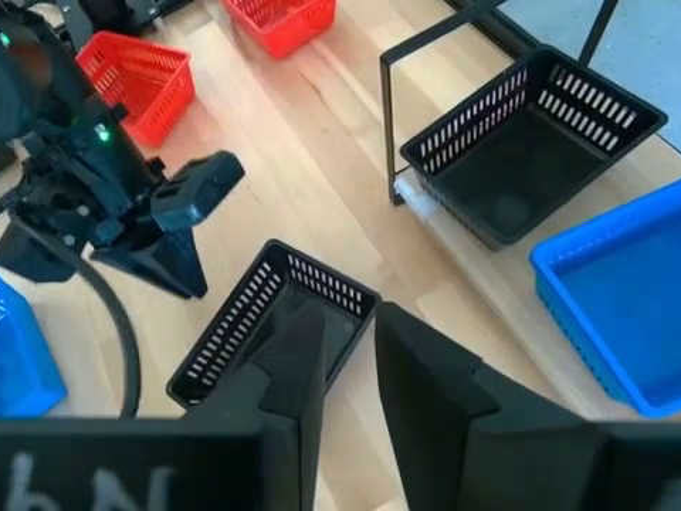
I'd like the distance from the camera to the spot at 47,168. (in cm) Its depth is about 25 centimetres.
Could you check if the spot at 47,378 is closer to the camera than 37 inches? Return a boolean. True
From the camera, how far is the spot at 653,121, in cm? That's 36 centimetres.
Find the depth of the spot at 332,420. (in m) 0.37 metres.
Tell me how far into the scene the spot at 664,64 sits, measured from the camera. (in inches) Around 59 inches.
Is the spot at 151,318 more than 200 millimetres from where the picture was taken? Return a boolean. True
